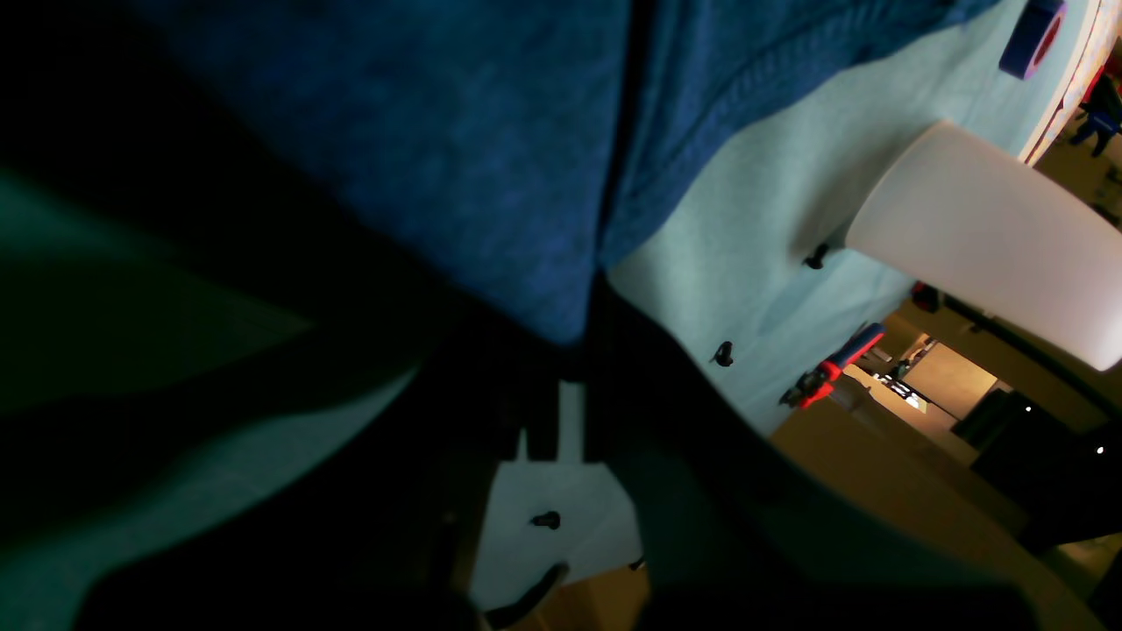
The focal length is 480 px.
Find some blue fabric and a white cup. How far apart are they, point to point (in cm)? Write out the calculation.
Blue fabric: pixel (508, 125), depth ~ 7.4 cm
White cup: pixel (968, 220), depth ~ 24.2 cm
Difference in the image plane ~ 21.5 cm
Depth difference = 24.2 - 7.4 = 16.8 cm
Total distance = sqrt(difference in the image plane**2 + depth difference**2) = sqrt(21.5**2 + 16.8**2) = 27.3 cm
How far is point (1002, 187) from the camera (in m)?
0.239
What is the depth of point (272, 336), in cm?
8.0
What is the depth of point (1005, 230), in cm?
23.4
